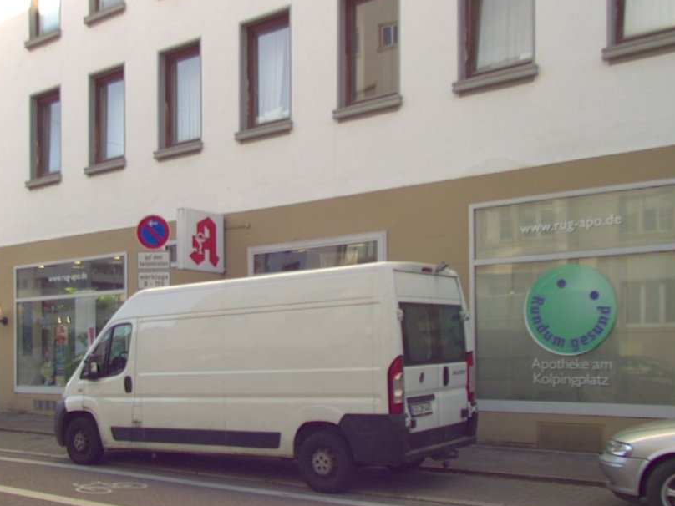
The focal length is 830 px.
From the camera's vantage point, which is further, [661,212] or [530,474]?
[661,212]

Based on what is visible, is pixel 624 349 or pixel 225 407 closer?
pixel 225 407

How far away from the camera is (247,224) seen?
1509 cm

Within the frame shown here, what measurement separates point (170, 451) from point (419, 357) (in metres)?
3.52

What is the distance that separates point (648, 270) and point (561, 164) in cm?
180

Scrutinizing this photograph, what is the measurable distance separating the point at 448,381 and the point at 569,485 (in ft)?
5.81

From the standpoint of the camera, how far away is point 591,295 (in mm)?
11854

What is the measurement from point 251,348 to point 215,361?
21.0 inches

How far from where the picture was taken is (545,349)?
12.1 metres

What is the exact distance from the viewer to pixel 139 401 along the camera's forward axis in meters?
10.6

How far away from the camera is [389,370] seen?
8778mm

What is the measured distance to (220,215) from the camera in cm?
1547

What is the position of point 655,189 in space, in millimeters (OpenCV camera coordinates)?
(4010, -744, 11648)

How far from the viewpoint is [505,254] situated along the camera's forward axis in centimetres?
1259

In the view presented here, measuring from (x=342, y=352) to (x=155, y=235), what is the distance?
243 inches

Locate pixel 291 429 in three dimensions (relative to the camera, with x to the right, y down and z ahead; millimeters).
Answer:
(-512, 1936, 9343)

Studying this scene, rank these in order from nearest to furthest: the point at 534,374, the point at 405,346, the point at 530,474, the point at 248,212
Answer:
1. the point at 405,346
2. the point at 530,474
3. the point at 534,374
4. the point at 248,212

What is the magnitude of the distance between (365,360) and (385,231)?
16.1ft

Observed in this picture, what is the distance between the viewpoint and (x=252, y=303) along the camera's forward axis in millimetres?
9822

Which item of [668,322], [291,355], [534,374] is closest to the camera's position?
[291,355]

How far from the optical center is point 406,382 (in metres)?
8.80

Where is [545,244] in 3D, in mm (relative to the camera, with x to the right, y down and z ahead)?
(2834, -89, 12299)

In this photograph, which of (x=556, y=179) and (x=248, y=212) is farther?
(x=248, y=212)
